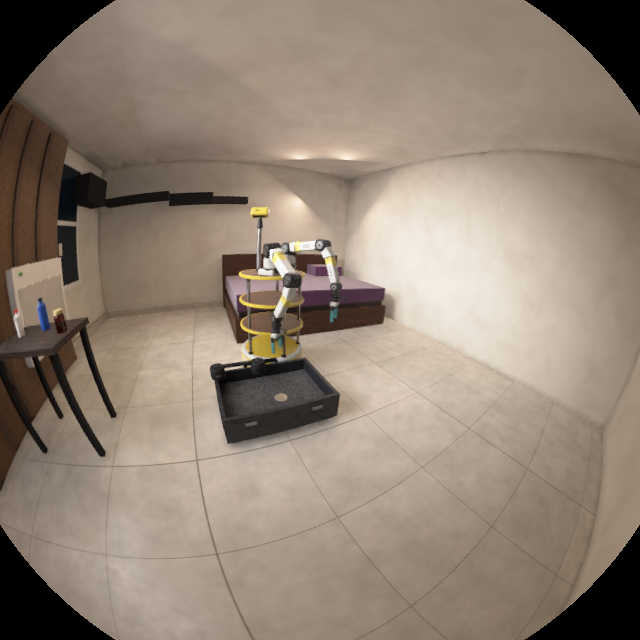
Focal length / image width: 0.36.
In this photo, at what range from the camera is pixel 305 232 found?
14.088ft

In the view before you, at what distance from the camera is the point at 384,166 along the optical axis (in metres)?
3.269

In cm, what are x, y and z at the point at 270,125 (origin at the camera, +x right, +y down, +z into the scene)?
(-60.4, -237.3, 204.0)

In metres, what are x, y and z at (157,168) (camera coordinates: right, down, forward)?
(-2.763, -2.576, 2.589)

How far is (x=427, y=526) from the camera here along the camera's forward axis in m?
0.710

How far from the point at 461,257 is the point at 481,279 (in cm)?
40.6

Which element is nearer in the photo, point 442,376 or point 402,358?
point 442,376

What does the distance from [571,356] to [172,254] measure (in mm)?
5698

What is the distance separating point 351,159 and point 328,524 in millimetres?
4375

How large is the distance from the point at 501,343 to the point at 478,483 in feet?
6.122

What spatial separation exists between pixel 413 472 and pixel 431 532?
1.355 ft

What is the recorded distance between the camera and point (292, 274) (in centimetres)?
147.2

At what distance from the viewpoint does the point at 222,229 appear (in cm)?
355.3

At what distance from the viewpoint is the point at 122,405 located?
49.79 inches

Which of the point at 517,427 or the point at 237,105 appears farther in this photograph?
the point at 237,105

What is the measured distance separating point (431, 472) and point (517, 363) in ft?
6.211

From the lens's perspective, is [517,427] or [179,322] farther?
[179,322]

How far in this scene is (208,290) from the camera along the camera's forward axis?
378.2 centimetres

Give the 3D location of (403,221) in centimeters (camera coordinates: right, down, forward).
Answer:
(134.9, -159.1, 330.0)

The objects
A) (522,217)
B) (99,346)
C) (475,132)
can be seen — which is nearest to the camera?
(475,132)

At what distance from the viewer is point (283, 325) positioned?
1863 mm

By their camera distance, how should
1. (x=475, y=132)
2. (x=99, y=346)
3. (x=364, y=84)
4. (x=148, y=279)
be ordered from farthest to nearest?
1. (x=148, y=279)
2. (x=99, y=346)
3. (x=475, y=132)
4. (x=364, y=84)

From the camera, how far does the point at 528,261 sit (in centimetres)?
170.7
